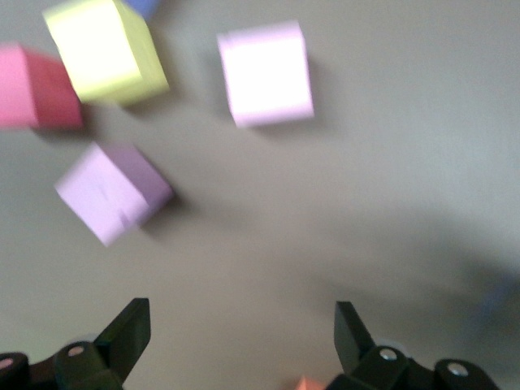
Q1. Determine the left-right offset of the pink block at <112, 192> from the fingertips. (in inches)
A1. 4.7 inches left, more or less.

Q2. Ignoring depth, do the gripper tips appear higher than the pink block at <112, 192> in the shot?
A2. No.

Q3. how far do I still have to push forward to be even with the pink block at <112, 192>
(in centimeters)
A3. 11.2 centimeters forward.

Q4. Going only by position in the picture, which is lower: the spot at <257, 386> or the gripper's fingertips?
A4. The spot at <257, 386> is lower in the picture.

